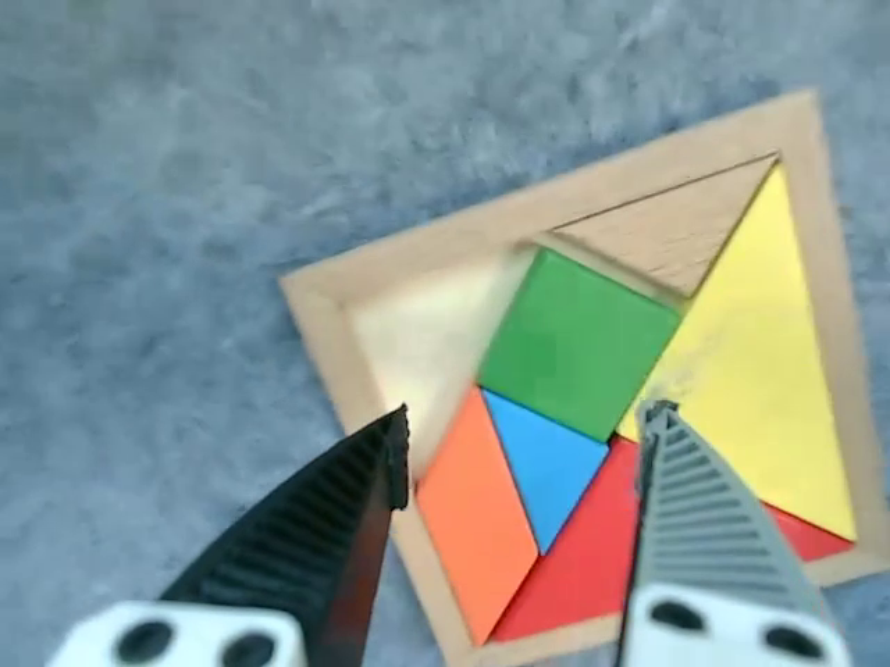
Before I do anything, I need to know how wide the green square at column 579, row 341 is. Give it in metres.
0.034 metres
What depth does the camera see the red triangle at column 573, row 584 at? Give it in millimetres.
162 millimetres
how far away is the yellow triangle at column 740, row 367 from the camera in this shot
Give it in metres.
0.142 metres
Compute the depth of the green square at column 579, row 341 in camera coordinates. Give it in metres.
0.141 metres
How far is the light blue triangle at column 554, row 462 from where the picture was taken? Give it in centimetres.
15.2 centimetres
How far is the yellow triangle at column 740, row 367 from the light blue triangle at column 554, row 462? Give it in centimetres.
4.8 centimetres
